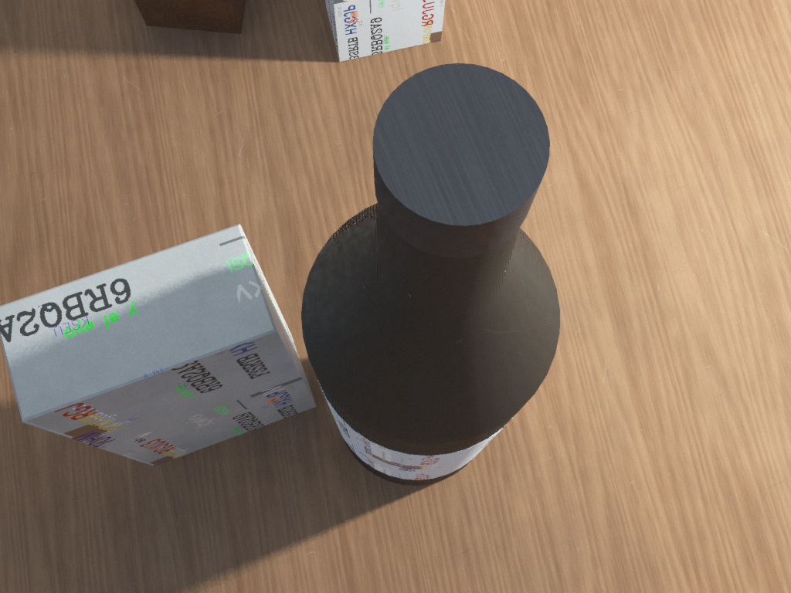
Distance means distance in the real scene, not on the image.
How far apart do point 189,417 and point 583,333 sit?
0.203 meters

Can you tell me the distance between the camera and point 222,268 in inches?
11.42

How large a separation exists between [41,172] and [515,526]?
12.00 inches

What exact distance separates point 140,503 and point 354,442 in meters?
0.148

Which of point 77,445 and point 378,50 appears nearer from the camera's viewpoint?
point 77,445

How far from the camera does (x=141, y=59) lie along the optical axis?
0.492m

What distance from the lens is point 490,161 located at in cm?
15.0

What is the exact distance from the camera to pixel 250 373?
0.325m

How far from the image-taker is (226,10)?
0.473m

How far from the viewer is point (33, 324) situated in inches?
11.21

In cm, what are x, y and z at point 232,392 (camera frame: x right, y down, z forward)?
(-6.3, 3.7, 34.4)

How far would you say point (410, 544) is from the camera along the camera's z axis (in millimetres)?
423

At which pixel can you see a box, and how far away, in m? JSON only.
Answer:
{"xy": [157, 352], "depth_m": 0.282}

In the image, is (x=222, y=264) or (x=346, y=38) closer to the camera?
(x=222, y=264)

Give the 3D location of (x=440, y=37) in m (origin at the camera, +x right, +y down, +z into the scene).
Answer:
(0.025, -0.143, 0.492)

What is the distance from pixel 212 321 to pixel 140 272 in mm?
29

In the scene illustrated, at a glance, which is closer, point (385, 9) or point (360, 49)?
point (385, 9)

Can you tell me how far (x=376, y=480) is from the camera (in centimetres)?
43.1
